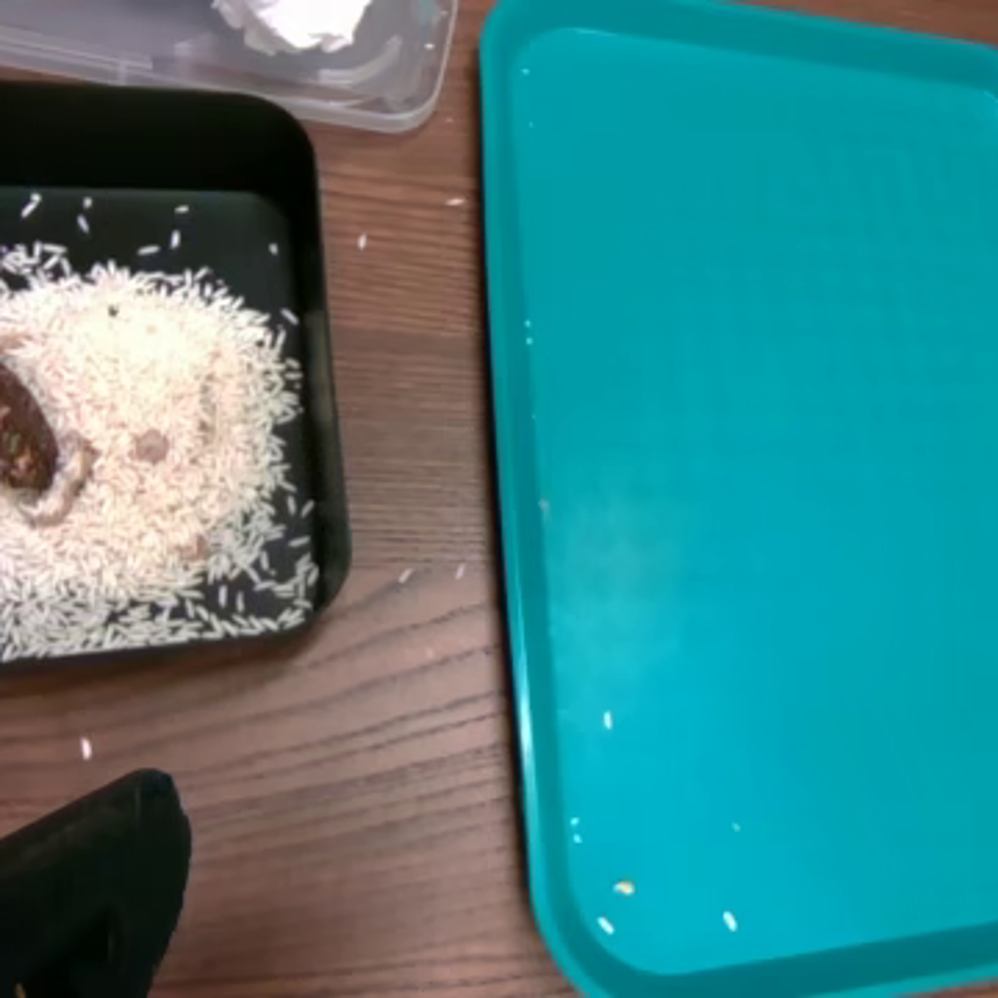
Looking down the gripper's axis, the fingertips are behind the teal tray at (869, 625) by 22cm.
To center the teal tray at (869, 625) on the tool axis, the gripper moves 10cm right and 12cm down.
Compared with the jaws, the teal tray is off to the right.
